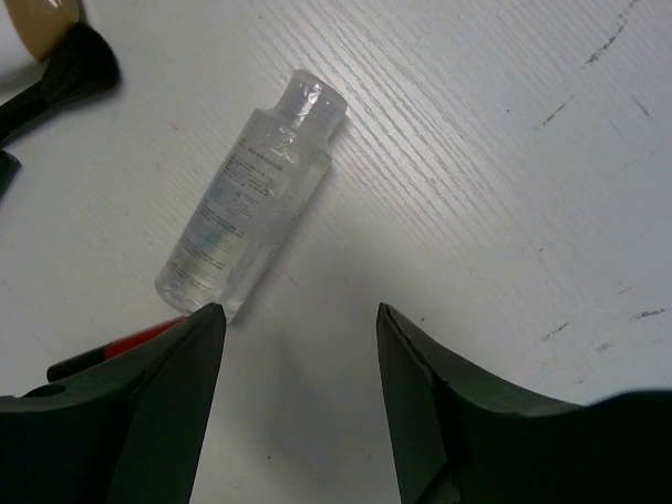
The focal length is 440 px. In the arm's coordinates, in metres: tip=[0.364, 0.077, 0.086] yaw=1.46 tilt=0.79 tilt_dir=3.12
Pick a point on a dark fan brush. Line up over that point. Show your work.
Dark fan brush: pixel (82, 69)
Where the gripper would land: (319, 283)
Gap right in the image ≈ -0.113 m
Gap up in the image ≈ 0.104 m
Image right, in the arm's axes = (cos(yaw), sin(yaw)) = (cos(1.46), sin(1.46)) = (0.111, 0.994)
Image up, in the arm's axes = (-sin(yaw), cos(yaw)) = (-0.994, 0.111)
Move = gap right × image right + gap up × image up = -0.113 × (0.111, 0.994) + 0.104 × (-0.994, 0.111) = (-0.116, -0.101) m
Goal = tip + move = (0.364, 0.077) + (-0.116, -0.101) = (0.248, -0.024) m
Length of the move = √((-0.116)² + (-0.101)²) = 0.154 m
Already lined up (within 0.02 m)? 0.154 ≥ 0.02, so no
